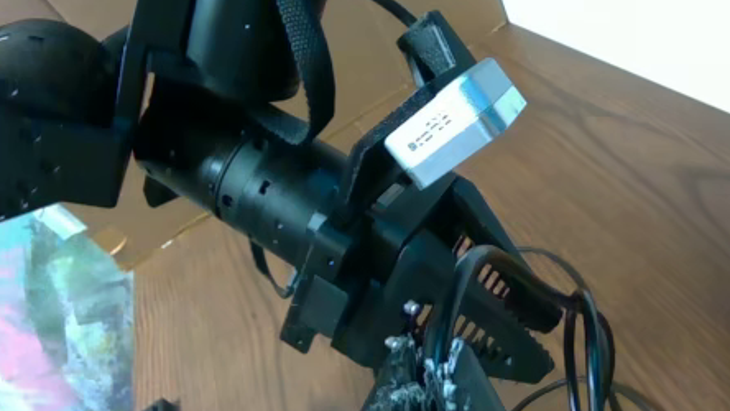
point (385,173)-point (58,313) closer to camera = Point (385,173)
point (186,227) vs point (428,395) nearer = Point (428,395)
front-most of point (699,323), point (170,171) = Point (170,171)
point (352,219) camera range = 20.9 cm
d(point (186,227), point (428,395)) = 94.9 cm
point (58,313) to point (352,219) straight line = 96.0 cm
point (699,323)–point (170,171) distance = 43.6 cm
